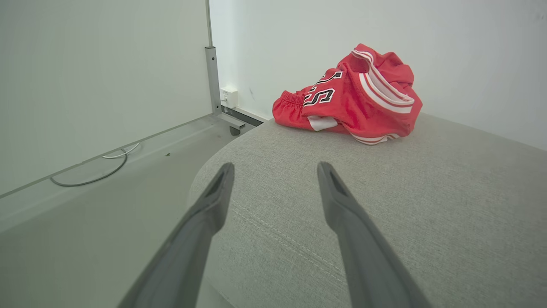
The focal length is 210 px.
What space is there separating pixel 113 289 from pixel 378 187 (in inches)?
22.00

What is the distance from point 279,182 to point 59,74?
0.73m

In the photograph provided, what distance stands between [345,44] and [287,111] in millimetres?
485

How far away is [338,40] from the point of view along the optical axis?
2.297 feet

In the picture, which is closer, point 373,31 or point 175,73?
point 373,31

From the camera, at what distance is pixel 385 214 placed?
0.24 meters

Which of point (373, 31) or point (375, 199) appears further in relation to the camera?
point (373, 31)

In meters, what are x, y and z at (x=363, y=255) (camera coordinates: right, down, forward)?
(0.028, 0.029, 0.065)

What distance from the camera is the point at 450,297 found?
0.18m

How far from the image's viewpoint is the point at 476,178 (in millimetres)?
270

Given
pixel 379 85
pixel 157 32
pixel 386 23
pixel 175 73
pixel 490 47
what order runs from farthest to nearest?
pixel 175 73
pixel 157 32
pixel 386 23
pixel 490 47
pixel 379 85

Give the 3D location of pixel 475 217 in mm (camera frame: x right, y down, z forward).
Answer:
(230, 62, 226)

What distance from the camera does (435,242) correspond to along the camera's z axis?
211 mm

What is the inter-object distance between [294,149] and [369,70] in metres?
0.18

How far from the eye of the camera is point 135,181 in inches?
28.74

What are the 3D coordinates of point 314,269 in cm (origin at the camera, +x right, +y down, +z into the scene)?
(4.1, 10.7, 20.8)

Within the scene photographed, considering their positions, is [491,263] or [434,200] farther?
[434,200]

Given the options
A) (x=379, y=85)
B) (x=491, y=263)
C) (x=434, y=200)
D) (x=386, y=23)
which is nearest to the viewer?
(x=491, y=263)

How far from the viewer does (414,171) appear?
11.24 inches

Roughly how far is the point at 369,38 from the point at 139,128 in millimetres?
883

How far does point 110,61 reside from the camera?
64.0cm

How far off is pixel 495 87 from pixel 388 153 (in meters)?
0.49

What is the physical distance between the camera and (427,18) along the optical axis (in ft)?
1.77
